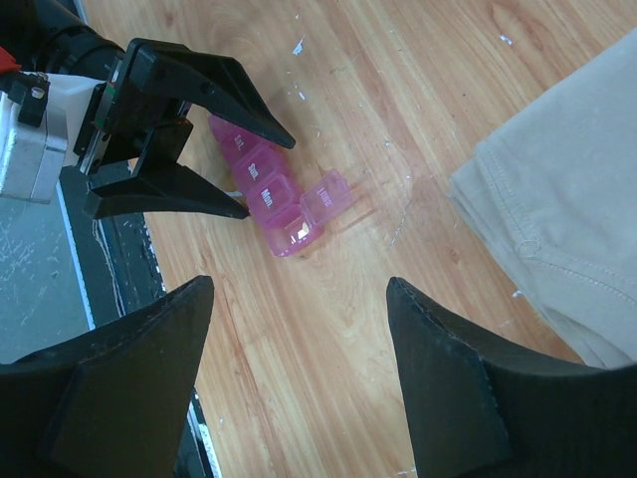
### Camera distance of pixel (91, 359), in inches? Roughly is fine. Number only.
3

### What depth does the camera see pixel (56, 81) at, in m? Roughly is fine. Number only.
0.21

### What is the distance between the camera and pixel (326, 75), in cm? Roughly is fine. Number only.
31

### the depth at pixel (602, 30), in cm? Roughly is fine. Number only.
22

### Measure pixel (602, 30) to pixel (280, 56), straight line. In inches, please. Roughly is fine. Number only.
9

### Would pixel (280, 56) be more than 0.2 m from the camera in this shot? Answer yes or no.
Yes.

